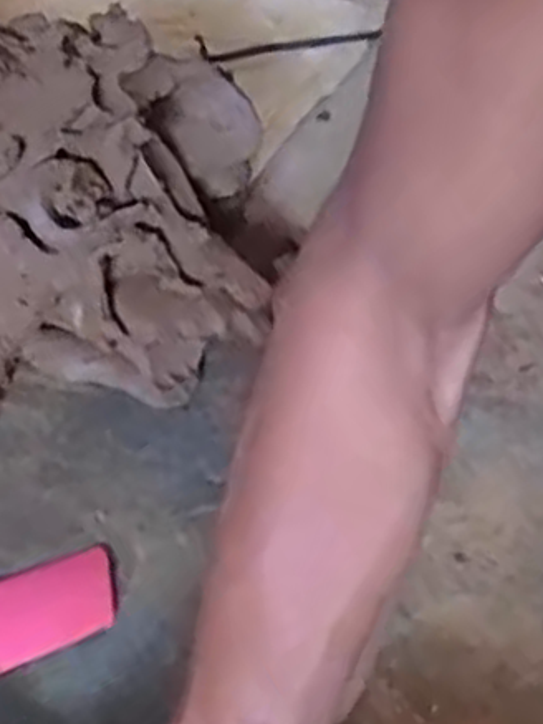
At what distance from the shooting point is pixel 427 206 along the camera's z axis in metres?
0.34

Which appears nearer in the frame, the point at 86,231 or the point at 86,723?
the point at 86,723

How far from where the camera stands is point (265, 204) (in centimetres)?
79.7

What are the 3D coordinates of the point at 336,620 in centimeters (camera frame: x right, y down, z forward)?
(2.1, 8.7, 39.3)

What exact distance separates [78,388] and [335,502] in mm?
274

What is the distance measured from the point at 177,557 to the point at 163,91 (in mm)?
258

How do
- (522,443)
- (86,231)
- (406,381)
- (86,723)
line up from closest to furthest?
(406,381) → (86,723) → (86,231) → (522,443)

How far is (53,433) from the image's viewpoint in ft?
2.00

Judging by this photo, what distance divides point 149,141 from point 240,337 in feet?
0.43

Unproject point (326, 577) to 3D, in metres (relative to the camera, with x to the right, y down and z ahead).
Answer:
(0.018, 0.073, 0.392)

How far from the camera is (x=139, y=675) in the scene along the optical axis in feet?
1.64

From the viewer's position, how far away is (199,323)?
0.62m

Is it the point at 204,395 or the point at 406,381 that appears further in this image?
the point at 204,395

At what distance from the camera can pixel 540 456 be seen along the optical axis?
604mm

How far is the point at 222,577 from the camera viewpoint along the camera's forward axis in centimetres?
40.1

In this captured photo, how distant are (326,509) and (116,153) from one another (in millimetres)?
249

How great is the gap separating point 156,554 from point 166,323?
128 millimetres

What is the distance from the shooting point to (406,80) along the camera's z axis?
12.83 inches

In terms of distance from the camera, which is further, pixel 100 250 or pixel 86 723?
pixel 100 250

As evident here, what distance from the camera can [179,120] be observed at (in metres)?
0.63

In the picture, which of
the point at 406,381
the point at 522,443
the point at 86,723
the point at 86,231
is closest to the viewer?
the point at 406,381

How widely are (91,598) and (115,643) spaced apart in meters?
0.03

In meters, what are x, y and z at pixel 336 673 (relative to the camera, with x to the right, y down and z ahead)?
(0.021, 0.104, 0.391)
